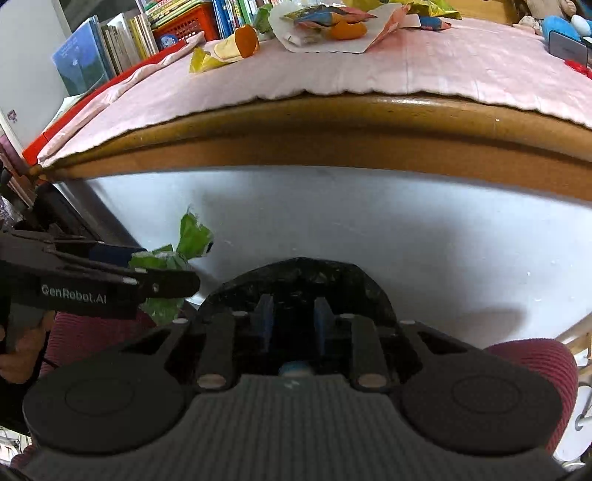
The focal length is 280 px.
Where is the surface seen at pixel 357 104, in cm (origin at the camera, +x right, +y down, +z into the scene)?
(3.8, -7.7, 14.6)

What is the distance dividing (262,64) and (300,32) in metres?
0.068

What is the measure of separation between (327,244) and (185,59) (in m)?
0.515

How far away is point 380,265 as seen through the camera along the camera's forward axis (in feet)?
1.085

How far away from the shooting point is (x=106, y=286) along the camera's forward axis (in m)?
0.108

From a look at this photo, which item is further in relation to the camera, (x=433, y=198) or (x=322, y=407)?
(x=433, y=198)

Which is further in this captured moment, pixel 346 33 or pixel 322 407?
pixel 346 33

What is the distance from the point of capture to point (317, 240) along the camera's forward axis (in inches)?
13.21

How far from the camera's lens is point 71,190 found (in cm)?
50.1

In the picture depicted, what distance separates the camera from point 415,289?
344 mm

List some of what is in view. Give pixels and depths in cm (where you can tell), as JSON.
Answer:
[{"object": "pink cover", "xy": [370, 70], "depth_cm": 15.4}, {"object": "black trash bag", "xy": [296, 275]}, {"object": "yellow wrapper", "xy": [208, 59], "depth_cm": 26.8}]

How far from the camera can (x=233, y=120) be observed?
0.185 m

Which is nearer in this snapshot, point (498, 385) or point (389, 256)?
point (498, 385)

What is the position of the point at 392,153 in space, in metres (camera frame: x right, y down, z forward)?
(0.067, -0.056, 0.173)

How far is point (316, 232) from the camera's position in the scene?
0.324 metres

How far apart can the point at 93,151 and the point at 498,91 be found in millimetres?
419

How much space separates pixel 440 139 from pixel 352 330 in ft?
0.436

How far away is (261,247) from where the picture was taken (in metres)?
0.395
